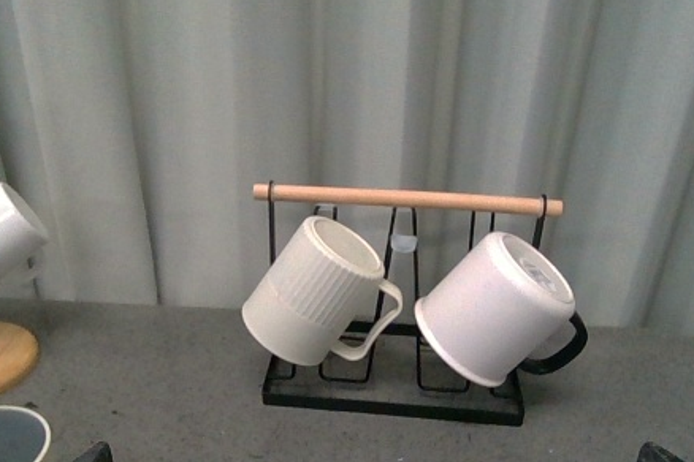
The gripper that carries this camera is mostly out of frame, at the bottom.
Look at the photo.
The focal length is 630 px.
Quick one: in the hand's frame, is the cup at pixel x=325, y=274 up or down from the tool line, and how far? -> down by 14cm
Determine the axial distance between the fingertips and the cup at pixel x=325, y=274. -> 35cm
